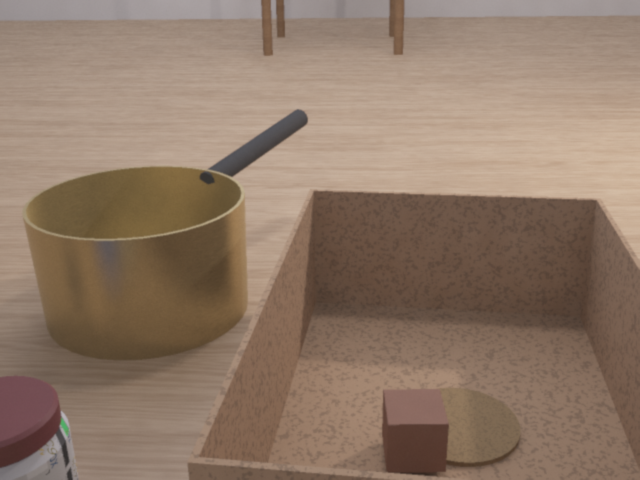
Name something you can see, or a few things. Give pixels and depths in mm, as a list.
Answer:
- pot (148, 273): 603 mm

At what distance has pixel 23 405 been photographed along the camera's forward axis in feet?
1.224

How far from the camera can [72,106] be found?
5.093 feet

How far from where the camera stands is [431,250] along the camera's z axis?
2.240 ft

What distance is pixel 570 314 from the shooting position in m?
0.689

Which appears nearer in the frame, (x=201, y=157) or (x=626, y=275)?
(x=626, y=275)

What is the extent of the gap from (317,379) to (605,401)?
0.226 m

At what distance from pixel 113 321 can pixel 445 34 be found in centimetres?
211.6

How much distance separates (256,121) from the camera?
1.410 m

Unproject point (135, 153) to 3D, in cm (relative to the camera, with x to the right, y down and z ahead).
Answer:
(-30.9, -14.5, 122.0)

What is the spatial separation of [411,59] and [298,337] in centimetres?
155.9

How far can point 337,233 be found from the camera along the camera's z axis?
68.9 centimetres

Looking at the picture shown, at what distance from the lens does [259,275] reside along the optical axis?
78.6cm

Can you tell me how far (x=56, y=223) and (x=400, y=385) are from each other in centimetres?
37.6

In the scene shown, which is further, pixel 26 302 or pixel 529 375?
pixel 26 302

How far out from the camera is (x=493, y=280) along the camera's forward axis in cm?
68.6

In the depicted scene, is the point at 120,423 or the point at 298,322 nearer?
the point at 120,423

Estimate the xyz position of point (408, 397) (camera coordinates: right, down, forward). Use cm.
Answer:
(6.1, 10.8, 50.1)
